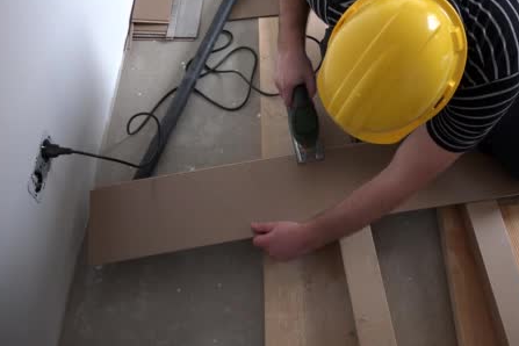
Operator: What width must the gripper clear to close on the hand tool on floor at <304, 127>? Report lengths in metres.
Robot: Probably around 0.065 metres.
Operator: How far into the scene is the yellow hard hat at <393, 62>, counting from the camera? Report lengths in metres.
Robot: Its depth is about 0.815 metres.
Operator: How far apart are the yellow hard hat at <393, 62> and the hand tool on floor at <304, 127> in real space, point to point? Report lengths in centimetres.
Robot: Around 49.3 centimetres.
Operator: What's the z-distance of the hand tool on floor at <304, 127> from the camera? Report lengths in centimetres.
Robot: Around 128.0 centimetres.
